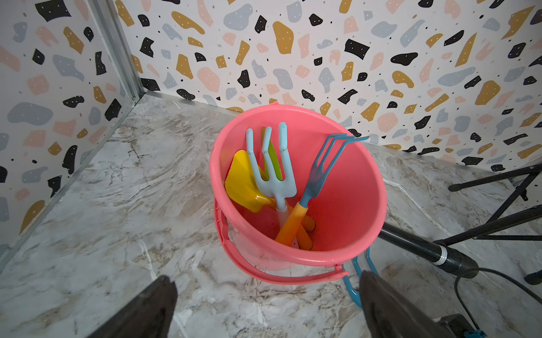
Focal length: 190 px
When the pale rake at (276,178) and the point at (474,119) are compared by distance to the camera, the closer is the pale rake at (276,178).
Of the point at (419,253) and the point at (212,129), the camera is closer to the point at (419,253).
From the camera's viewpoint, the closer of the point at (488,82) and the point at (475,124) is the point at (488,82).
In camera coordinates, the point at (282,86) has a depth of 48.7cm.
